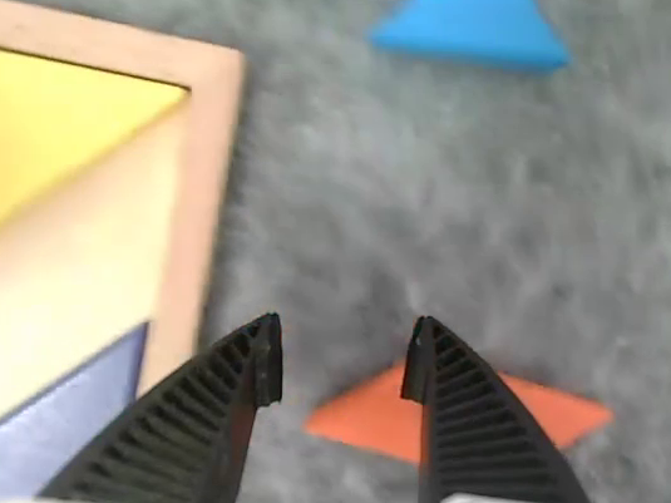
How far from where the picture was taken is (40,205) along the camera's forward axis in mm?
130

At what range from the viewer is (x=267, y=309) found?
0.14m

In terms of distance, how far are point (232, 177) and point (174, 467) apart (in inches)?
2.87

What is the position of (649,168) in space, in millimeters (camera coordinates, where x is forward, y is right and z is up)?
(149, 79, 21)

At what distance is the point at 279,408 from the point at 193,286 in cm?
3.8

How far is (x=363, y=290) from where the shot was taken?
0.14 m

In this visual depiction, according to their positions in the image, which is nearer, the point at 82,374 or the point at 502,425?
the point at 502,425

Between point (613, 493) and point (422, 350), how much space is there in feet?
0.26

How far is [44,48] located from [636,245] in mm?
149

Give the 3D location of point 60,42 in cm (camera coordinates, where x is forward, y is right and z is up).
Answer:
(12.1, -6.0, 4.6)

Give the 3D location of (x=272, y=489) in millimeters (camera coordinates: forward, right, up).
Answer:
(144, -16, -60)

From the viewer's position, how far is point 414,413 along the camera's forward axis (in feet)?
0.46

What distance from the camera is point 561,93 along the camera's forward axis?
0.14 meters

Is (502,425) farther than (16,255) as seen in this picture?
No

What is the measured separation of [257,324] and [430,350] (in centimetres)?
3.5

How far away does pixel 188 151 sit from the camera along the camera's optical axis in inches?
4.97

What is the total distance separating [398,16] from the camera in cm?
13.0

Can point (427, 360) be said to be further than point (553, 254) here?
No

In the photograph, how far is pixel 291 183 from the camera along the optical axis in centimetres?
13.9

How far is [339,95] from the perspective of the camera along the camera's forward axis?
13.8 centimetres
